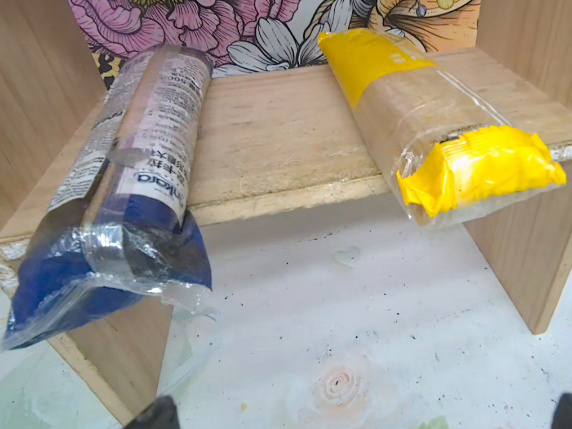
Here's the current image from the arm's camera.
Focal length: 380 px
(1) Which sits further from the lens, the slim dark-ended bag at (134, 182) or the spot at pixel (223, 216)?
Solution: the spot at pixel (223, 216)
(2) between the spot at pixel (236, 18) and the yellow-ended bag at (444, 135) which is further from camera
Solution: the spot at pixel (236, 18)
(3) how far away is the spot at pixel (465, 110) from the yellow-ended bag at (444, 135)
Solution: 1.1 in
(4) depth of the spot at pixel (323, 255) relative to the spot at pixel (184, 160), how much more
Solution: 10.1 in
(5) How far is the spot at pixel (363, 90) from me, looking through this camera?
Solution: 10.3 in
